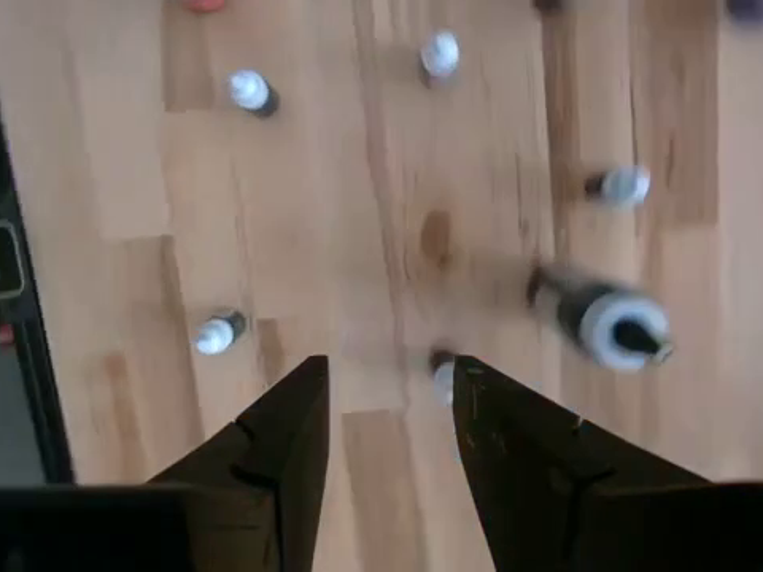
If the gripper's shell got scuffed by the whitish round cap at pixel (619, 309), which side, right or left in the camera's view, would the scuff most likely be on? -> right
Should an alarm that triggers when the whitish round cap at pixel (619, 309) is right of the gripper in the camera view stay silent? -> no
